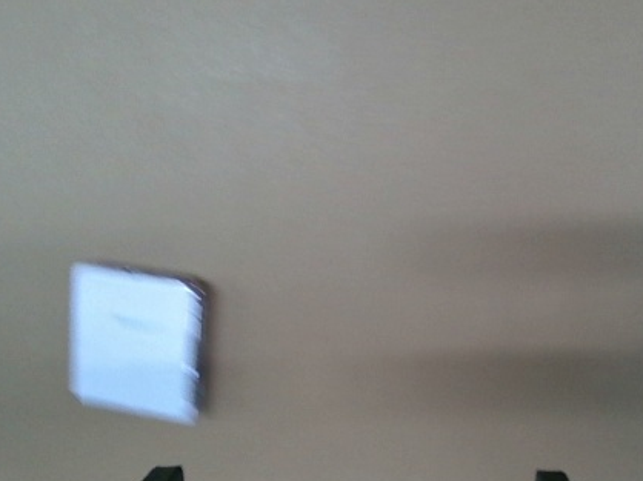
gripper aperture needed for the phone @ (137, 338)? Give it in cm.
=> 8.4 cm
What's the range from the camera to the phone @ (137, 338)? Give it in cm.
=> 34.8 cm
